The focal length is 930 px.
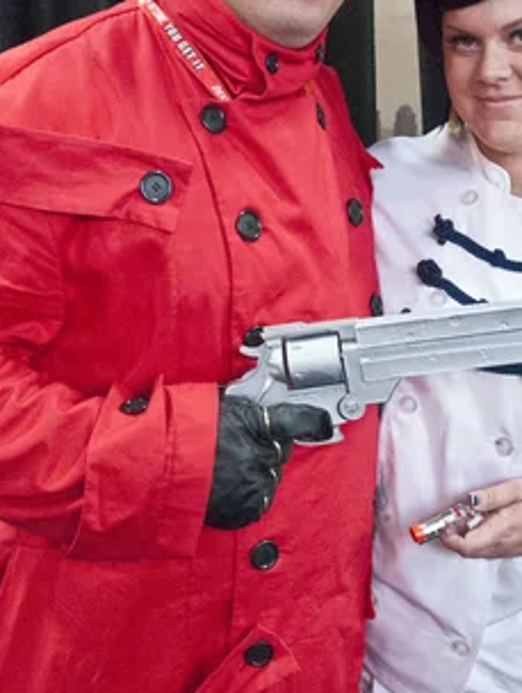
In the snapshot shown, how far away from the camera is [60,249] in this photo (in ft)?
2.89

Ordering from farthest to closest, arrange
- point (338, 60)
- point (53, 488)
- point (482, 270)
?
point (338, 60)
point (482, 270)
point (53, 488)

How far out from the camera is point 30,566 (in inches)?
38.7

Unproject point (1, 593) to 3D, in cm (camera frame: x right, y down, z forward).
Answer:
(-27, 26, 101)

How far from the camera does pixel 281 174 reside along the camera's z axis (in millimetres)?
942

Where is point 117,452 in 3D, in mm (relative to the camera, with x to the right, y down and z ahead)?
(-125, 92, 824)

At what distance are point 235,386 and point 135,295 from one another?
0.44ft

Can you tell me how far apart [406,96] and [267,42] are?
0.66 meters

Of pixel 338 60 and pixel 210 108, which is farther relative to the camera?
pixel 338 60

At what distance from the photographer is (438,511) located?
3.46ft

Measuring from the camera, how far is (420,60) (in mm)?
1389

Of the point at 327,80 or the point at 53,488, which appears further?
the point at 327,80

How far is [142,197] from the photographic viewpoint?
0.87 meters

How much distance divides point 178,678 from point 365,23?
97 cm

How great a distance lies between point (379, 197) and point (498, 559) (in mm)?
443

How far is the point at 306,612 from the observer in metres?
1.03

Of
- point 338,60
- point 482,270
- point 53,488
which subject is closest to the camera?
point 53,488

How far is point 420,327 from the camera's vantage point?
0.88 meters

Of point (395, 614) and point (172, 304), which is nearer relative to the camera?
point (172, 304)

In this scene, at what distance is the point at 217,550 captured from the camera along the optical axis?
3.20ft

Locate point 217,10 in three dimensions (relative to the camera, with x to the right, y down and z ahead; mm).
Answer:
(-43, -334, 909)

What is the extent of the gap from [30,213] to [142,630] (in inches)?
17.7

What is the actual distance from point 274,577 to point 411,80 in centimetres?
89
